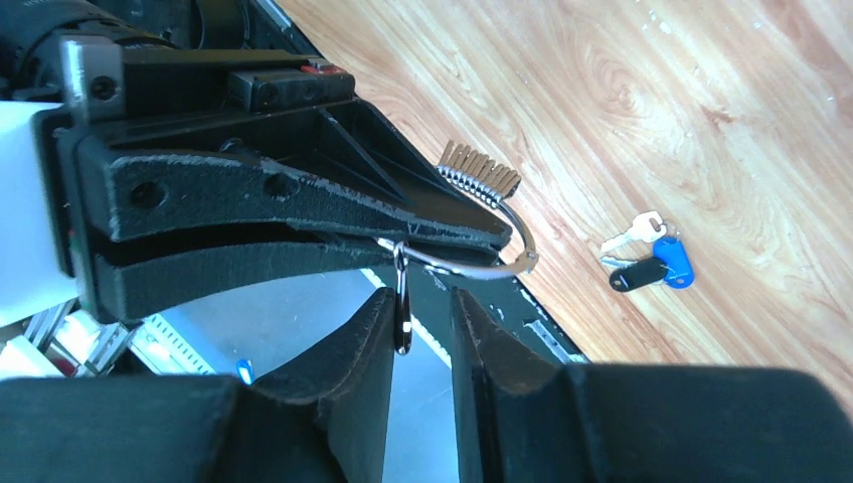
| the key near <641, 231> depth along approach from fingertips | 153 mm |
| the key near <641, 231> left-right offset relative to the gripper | Right: 188 mm |
